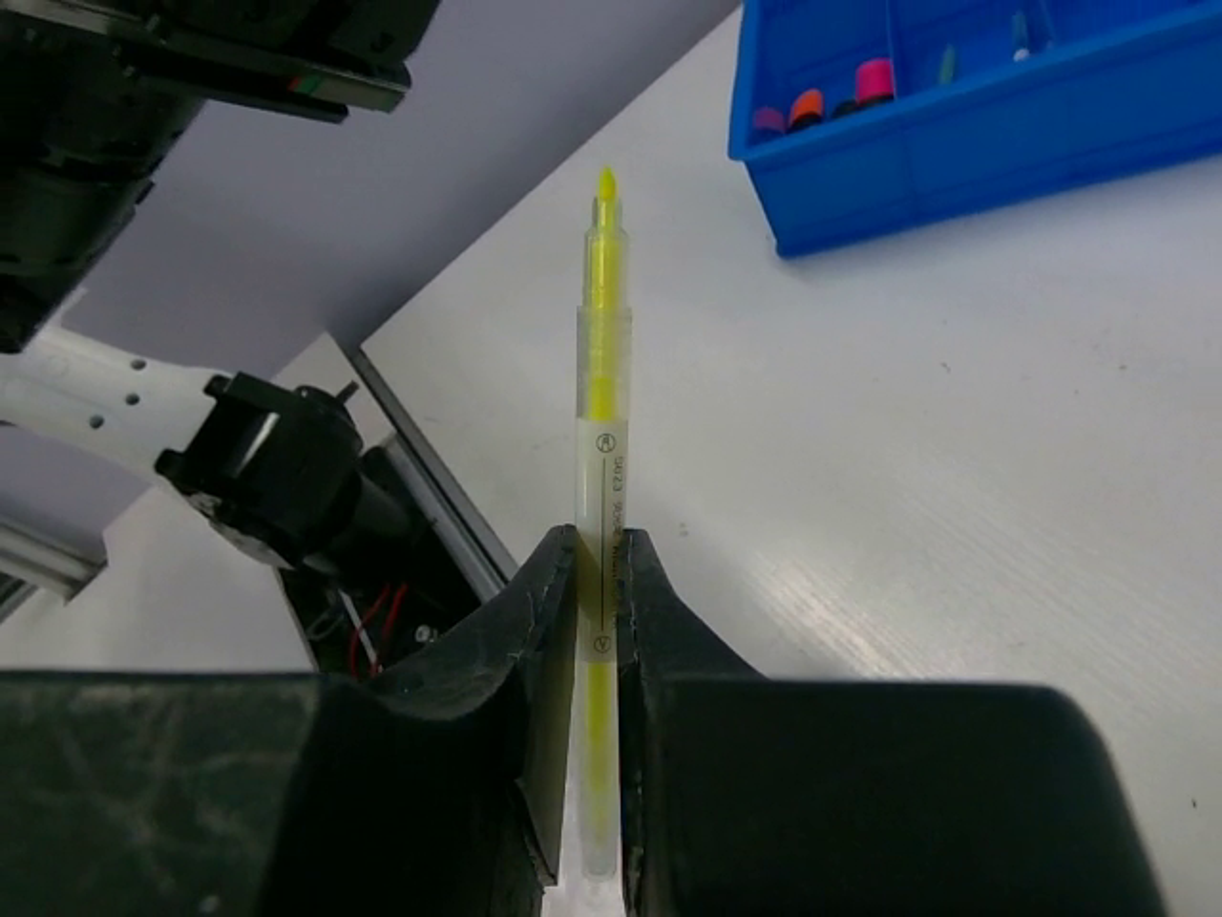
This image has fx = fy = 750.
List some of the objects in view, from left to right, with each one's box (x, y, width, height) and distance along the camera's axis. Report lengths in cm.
- blue plastic bin: [729, 0, 493, 256], 37.5 cm
- orange marker: [789, 90, 36, 44], 51.9 cm
- pink marker: [855, 57, 40, 52], 48.5 cm
- teal pen: [1012, 11, 19, 50], 48.3 cm

